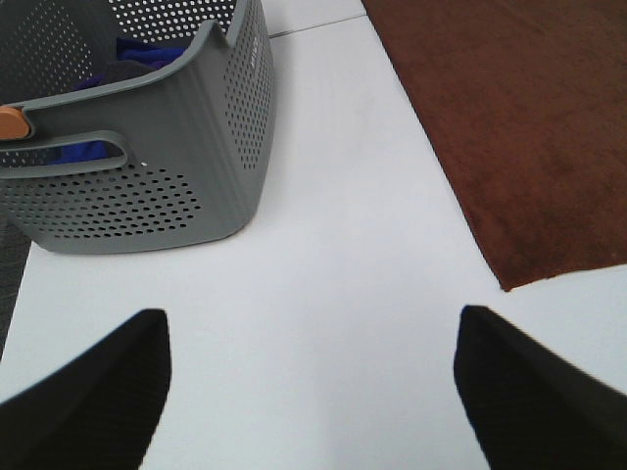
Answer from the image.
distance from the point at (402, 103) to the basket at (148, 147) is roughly three hundred eleven millimetres
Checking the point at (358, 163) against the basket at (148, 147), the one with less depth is the basket at (148, 147).
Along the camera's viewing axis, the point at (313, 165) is five hundred nineteen millimetres out.
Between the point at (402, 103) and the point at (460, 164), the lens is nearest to the point at (460, 164).
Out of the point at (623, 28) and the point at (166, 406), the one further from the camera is the point at (623, 28).
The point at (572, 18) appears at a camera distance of six hundred fourteen millimetres.
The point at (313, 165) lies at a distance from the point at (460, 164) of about one hundred fifty-two millimetres.
